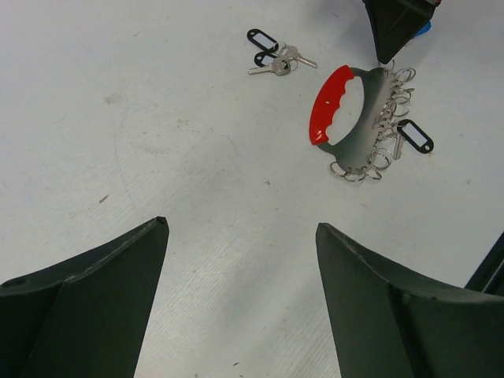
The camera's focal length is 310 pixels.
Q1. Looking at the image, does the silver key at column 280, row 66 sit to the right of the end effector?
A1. yes

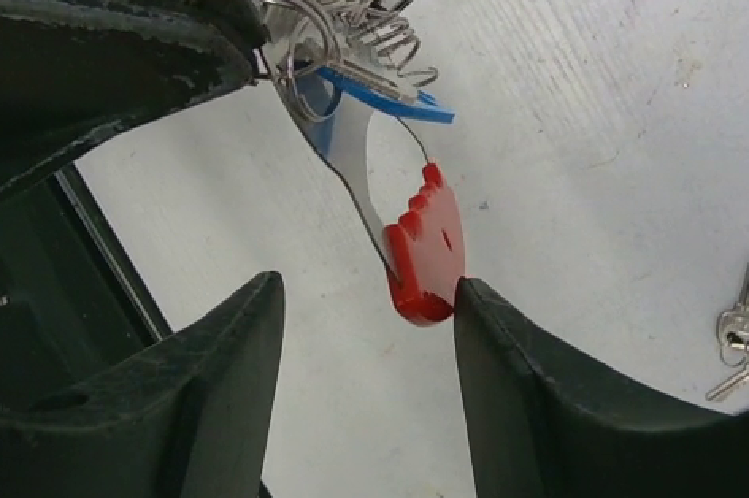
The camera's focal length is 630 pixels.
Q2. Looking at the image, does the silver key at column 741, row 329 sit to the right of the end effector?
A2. yes

